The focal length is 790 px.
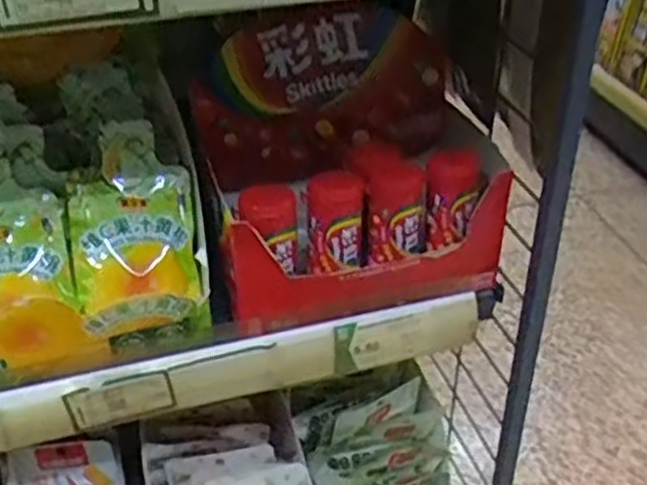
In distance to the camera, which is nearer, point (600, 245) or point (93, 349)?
point (93, 349)

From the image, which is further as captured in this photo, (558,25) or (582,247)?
(582,247)

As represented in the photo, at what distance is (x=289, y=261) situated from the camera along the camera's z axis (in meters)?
0.484

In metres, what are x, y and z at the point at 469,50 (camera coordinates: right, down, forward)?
(0.101, -0.133, 0.556)

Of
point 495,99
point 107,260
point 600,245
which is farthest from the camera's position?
point 600,245

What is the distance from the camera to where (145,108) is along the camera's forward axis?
0.536 meters

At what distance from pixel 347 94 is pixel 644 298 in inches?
36.58

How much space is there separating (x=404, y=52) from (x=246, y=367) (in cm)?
23.1

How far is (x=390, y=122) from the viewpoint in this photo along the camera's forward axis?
0.555 meters

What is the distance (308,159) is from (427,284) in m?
0.119

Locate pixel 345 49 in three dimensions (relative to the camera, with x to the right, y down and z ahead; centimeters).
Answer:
(1.4, -12.6, 52.5)

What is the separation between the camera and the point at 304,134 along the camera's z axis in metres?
0.541

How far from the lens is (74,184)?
48.2 centimetres

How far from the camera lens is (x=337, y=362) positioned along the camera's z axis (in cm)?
51.7

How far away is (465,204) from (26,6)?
0.289 m

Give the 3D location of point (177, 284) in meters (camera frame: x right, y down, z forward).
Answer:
(-0.093, 0.027, 0.499)

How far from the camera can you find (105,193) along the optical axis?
1.610ft

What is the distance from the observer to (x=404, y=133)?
0.562 metres

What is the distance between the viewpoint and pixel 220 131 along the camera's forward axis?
52.4 cm

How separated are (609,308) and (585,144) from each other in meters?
0.401

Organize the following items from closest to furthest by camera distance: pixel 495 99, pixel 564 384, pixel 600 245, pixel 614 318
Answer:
1. pixel 495 99
2. pixel 564 384
3. pixel 614 318
4. pixel 600 245

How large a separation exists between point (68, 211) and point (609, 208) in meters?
1.191

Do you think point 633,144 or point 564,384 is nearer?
point 564,384
